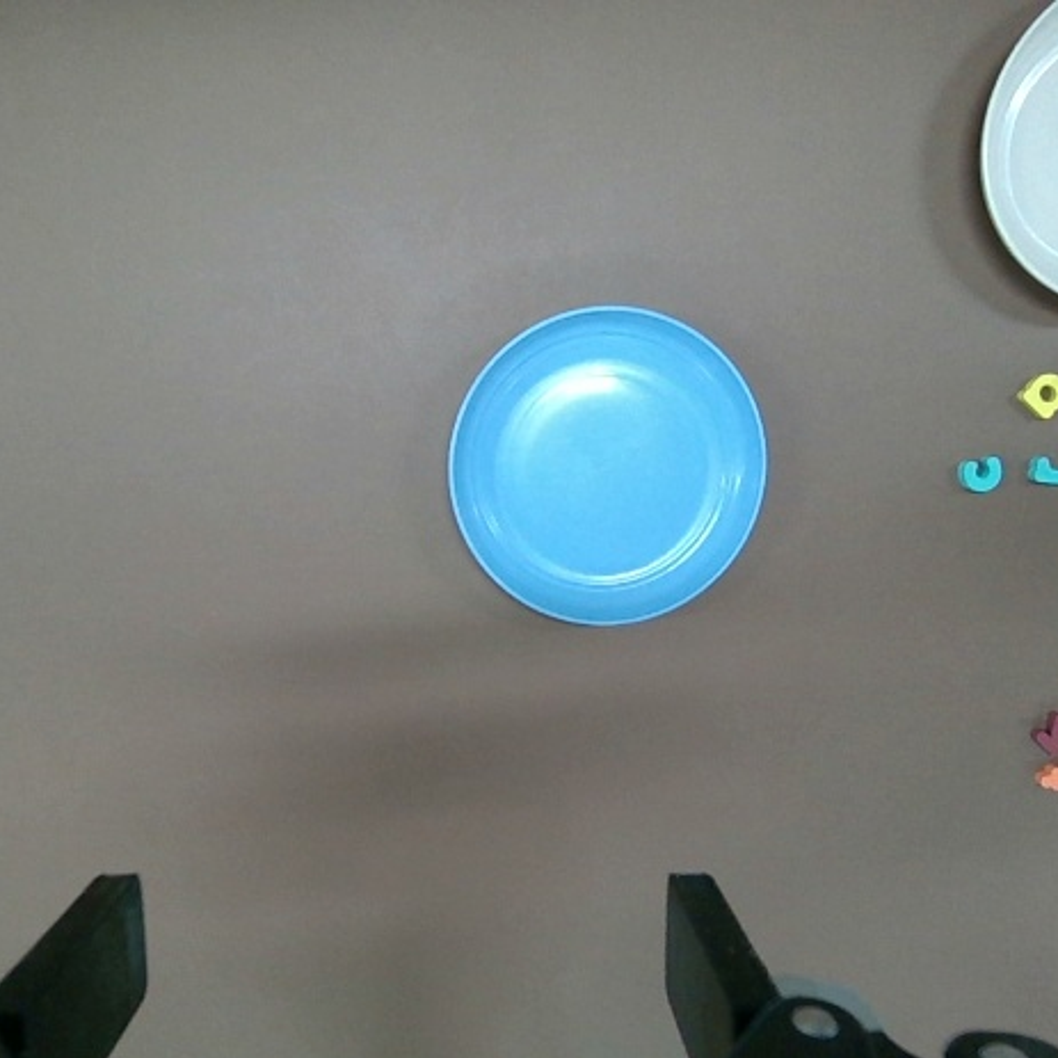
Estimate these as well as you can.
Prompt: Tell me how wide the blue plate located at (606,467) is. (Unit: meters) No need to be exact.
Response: Looks like 0.20 m.

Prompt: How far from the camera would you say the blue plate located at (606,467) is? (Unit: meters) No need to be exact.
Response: 0.56 m, roughly.

